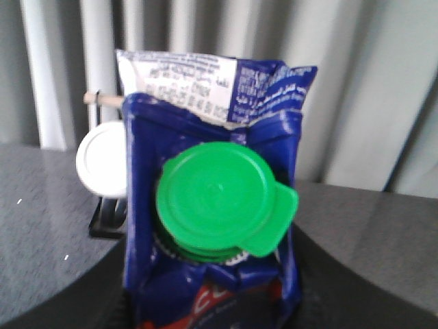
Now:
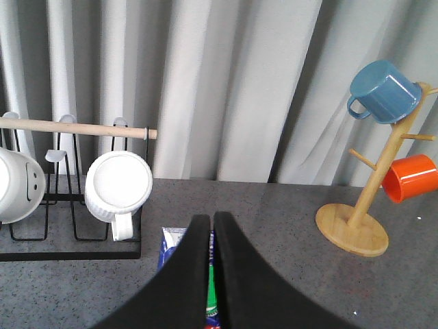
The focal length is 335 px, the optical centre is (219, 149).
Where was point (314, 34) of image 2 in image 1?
out of view
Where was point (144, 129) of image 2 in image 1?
hidden
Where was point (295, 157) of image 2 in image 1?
[419, 164]
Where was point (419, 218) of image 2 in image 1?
out of view
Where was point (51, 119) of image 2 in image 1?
hidden
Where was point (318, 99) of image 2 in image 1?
out of view
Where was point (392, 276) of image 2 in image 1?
out of view
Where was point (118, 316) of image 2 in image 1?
on the gripper
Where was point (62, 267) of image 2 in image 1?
hidden
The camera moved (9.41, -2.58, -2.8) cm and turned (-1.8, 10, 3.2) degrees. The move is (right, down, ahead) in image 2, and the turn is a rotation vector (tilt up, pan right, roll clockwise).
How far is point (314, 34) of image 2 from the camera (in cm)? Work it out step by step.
Match in image 1: out of view, so can't triangulate
Depth by eye ~ 59.7 cm
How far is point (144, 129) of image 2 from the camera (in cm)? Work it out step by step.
Match in image 1: hidden, so can't triangulate
Depth by eye ~ 45.2 cm
